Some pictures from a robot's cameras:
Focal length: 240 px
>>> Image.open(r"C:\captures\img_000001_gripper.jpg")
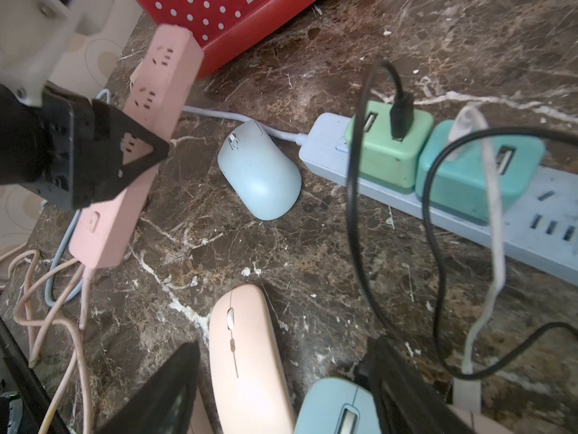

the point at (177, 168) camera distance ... 31 cm
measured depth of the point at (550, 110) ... 16 cm
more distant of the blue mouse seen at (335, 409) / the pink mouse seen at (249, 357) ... the pink mouse
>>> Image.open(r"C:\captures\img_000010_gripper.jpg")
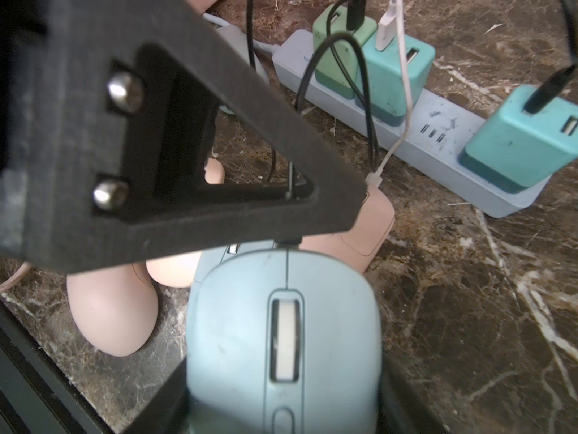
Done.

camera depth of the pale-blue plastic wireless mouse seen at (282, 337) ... 7 cm
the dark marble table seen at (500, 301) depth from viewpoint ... 17 cm
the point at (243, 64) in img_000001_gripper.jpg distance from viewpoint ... 32 cm
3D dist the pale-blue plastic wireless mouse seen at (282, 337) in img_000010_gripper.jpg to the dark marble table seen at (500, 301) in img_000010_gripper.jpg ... 18 cm
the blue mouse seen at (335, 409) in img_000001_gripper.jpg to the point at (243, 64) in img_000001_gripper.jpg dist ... 35 cm
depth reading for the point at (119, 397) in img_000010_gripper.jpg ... 19 cm
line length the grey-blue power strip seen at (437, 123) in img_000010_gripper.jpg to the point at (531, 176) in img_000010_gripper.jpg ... 7 cm
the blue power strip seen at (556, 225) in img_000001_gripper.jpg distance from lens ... 13 cm
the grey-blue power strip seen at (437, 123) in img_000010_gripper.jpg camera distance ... 18 cm
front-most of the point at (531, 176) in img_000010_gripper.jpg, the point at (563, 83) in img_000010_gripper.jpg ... the point at (563, 83) in img_000010_gripper.jpg
